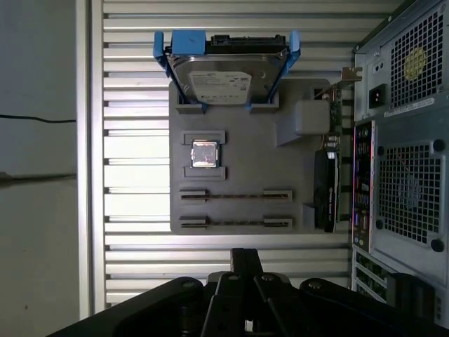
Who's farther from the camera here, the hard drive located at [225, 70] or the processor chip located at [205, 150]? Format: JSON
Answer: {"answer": "processor chip"}
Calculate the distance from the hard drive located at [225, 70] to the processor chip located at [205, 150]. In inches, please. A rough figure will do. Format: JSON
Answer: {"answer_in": 5}
